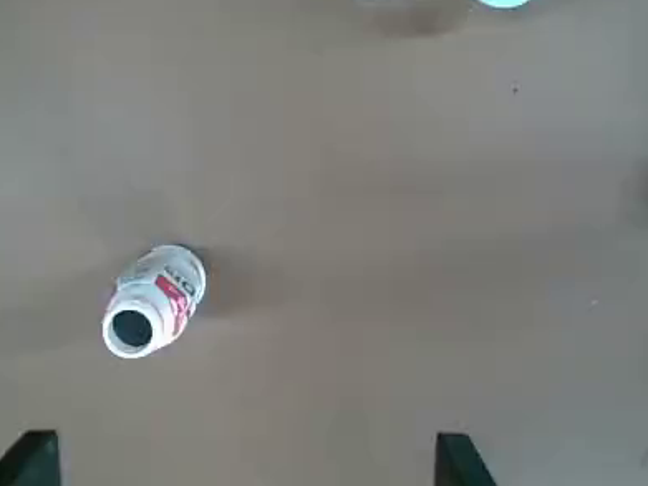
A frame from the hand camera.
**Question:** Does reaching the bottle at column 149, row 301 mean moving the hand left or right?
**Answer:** Left!

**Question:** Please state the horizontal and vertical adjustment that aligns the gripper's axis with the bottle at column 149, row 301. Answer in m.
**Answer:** Move the gripper 0.088 metres to the left and 0.030 metres down.

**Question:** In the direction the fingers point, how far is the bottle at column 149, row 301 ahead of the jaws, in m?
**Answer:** 0.275 metres more.

